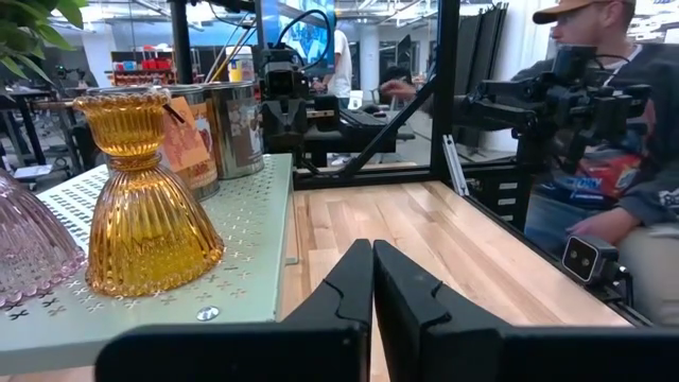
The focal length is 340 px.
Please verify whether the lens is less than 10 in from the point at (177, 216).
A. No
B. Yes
B
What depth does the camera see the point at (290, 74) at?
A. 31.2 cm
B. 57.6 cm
B
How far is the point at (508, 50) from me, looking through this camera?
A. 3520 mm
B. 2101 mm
A
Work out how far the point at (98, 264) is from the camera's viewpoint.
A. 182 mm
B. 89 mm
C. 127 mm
A
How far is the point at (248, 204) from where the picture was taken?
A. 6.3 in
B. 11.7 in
B
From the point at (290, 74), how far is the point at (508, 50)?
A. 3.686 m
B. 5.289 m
A
